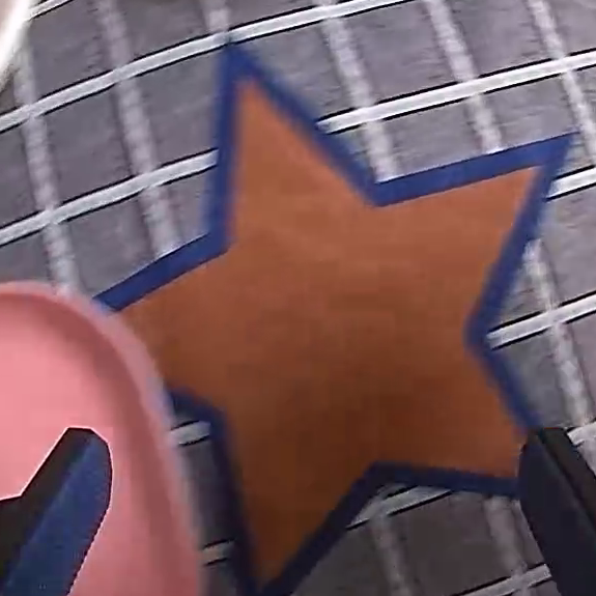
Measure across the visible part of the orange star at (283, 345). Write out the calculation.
Real size ≈ 14.4 cm
Edges: (103, 296), (527, 412)
Size in pixels = sqrt((527 - 103)^2 + (412 - 296)^2) = 440 px
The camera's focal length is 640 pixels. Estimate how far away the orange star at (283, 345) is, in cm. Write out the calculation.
Depth = focal length * real size / size in pixels = 640 * 14.4 / 440 = 20.9 cm
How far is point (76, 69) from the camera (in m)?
0.209
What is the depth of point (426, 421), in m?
0.197
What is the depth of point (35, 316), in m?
0.194
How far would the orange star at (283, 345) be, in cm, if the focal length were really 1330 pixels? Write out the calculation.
Depth = focal length * real size / size in pixels = 1330 * 14.4 / 440 = 43.5 cm
